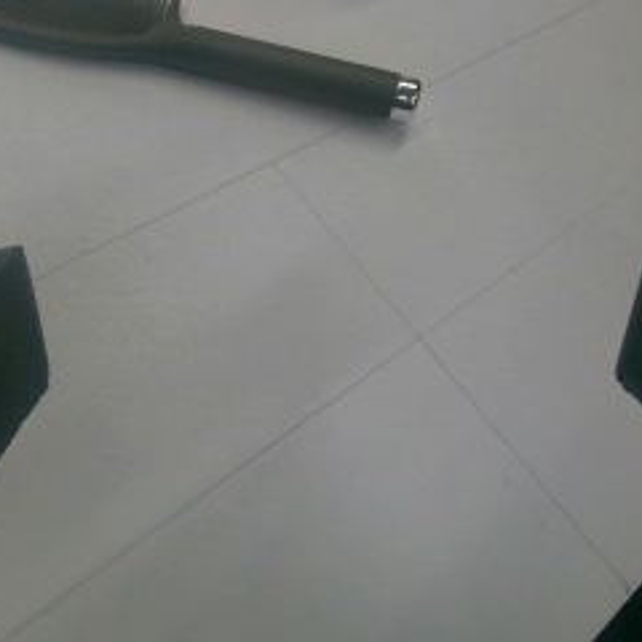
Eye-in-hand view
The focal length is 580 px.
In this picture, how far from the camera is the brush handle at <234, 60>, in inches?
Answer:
Roughly 9 in.
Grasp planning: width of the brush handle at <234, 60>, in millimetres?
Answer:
Roughly 18 mm.
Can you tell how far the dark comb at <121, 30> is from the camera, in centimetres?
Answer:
Roughly 24 cm.
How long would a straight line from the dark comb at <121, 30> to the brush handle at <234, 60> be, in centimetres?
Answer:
Roughly 5 cm.
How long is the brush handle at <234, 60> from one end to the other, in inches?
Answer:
Roughly 4 in.
